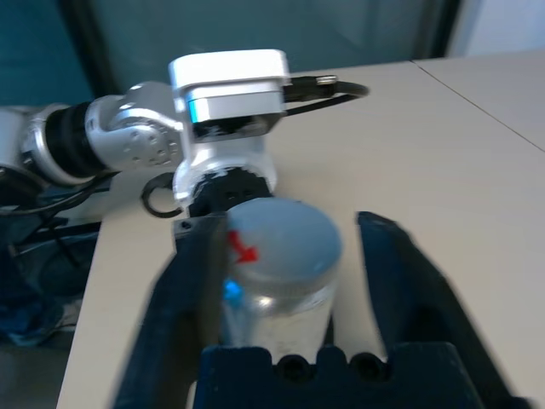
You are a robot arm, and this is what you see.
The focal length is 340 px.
<question>Of the two, the point at 76,360 and the point at 286,291, which is closest to the camera? Format: JSON</question>
<answer>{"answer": "point at 286,291"}</answer>
<question>Of the two, the point at 443,214 and the point at 322,94, which is closest to the camera? Format: JSON</question>
<answer>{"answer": "point at 322,94"}</answer>
<question>Of the two, the point at 410,213 and the point at 289,204, which is closest to the camera? Format: JSON</question>
<answer>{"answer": "point at 289,204"}</answer>
<question>I want to know how far the point at 452,108 is from the camera. Use inches. Format: JSON</question>
<answer>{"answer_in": 23.1}</answer>
<question>Measure the point at 289,204 to the point at 452,108, straight line. Use inches. Format: JSON</question>
<answer>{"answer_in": 22.0}</answer>
